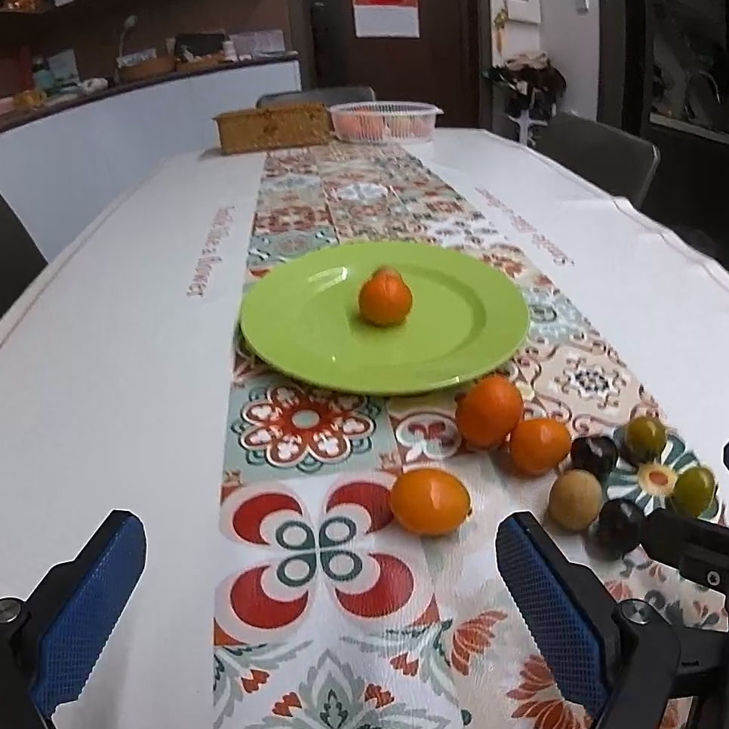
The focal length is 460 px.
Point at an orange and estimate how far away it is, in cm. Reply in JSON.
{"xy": [429, 499], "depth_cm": 19.8}
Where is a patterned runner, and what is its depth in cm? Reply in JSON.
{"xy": [391, 707], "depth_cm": 15.0}
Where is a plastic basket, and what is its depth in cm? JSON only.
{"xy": [386, 121], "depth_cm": 90.6}
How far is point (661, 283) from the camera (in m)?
0.390
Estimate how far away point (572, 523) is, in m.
0.192
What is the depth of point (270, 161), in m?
0.857
